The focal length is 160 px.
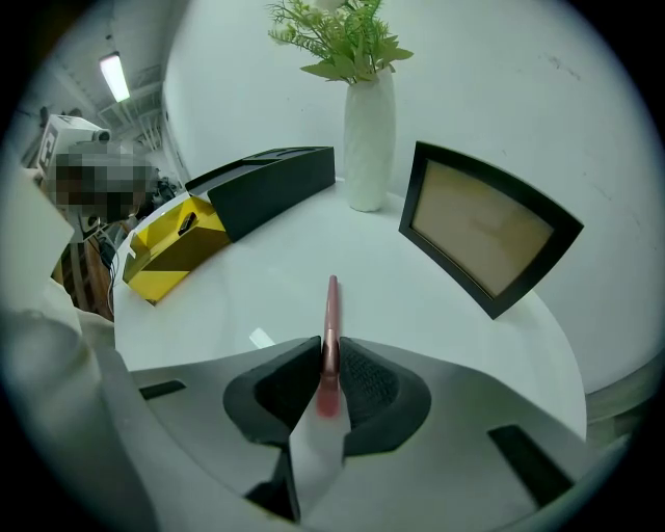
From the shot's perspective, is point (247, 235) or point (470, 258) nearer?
point (470, 258)

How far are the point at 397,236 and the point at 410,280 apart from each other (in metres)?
0.071

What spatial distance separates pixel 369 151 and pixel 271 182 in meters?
0.144

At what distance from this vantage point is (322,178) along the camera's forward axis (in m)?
0.294

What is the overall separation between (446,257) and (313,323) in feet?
0.497

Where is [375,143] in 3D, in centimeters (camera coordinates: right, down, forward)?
(5.2, -14.6, 16.0)

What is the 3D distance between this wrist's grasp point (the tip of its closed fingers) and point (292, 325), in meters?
0.033

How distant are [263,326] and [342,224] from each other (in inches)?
6.42

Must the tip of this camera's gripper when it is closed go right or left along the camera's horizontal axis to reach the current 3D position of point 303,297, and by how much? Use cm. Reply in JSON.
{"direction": "left", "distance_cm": 2.0}

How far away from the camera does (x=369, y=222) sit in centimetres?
22.0

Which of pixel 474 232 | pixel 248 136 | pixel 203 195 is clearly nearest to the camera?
pixel 474 232

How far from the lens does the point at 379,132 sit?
0.492 ft

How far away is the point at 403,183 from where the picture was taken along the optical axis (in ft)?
0.951

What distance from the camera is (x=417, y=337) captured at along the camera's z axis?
112 millimetres

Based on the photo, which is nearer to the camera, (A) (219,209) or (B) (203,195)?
(A) (219,209)

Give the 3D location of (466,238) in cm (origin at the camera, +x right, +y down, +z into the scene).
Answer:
(12.3, -2.4, 11.9)

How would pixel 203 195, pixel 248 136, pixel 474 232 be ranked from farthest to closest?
pixel 248 136
pixel 203 195
pixel 474 232

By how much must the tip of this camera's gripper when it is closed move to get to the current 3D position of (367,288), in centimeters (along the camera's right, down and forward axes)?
(4.0, -2.9, 4.0)

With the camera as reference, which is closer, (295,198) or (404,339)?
(404,339)

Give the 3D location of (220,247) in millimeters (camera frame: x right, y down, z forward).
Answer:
(-157, -22, 192)

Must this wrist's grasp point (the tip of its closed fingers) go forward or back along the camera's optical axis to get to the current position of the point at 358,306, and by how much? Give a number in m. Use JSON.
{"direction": "forward", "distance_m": 0.028}

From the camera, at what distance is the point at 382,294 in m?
0.142

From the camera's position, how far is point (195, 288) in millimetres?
151

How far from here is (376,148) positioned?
6.45 inches

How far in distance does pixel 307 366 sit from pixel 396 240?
170 mm

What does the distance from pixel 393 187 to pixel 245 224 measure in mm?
298

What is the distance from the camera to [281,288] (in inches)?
5.92
